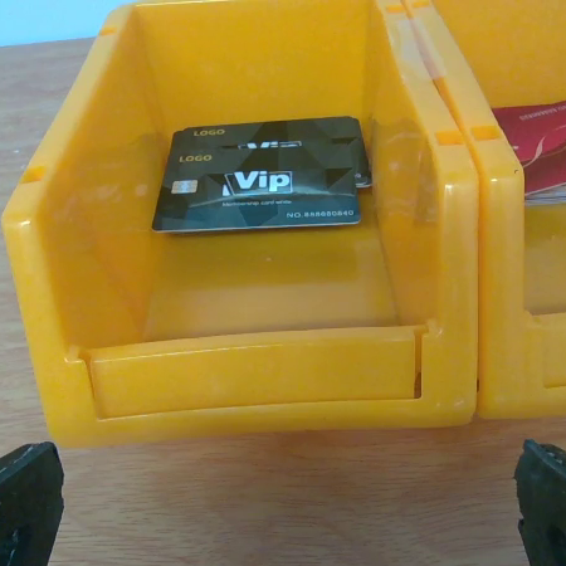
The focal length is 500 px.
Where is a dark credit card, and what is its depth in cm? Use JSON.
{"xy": [276, 188], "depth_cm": 21.5}
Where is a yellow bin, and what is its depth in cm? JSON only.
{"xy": [210, 313], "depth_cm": 19.8}
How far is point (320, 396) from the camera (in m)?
0.139
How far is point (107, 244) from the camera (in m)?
0.167
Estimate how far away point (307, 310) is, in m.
0.195
